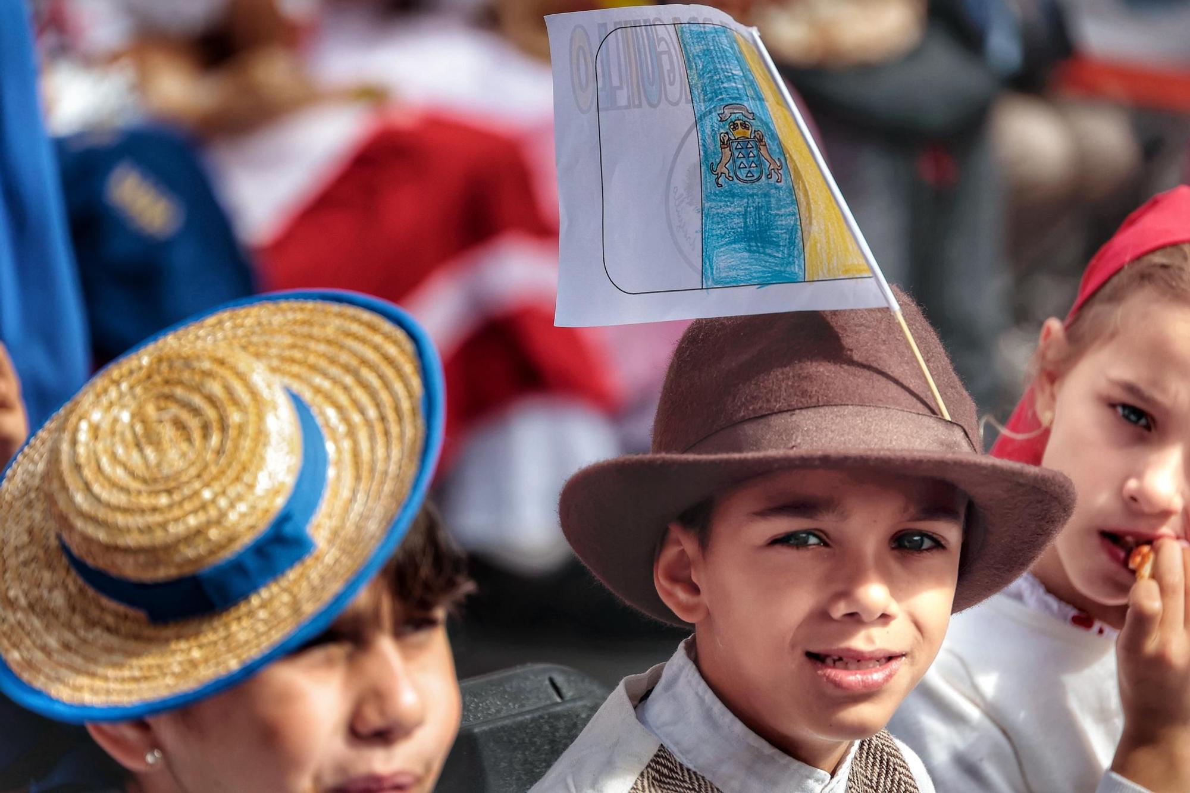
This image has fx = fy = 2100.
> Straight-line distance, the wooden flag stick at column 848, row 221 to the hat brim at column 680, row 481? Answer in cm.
15.5 cm.
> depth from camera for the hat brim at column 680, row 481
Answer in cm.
103.0 cm.
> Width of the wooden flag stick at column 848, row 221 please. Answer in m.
0.004 m.
